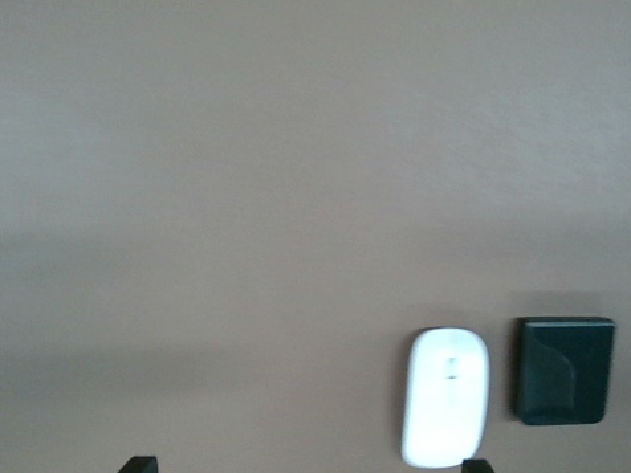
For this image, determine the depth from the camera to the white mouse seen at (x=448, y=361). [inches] 14.6
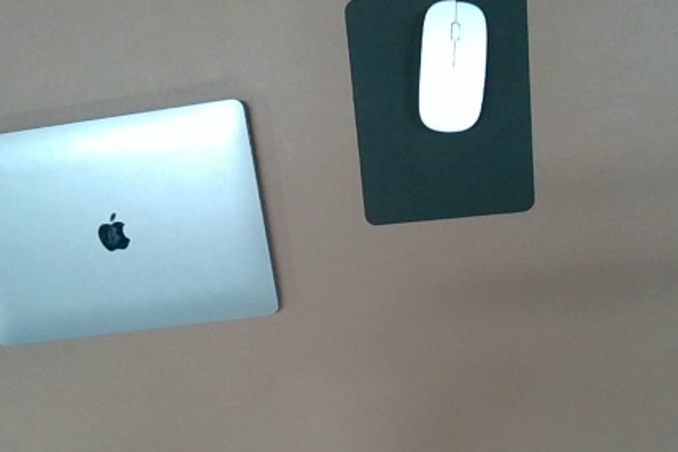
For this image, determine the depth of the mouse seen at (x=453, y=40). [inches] 21.0
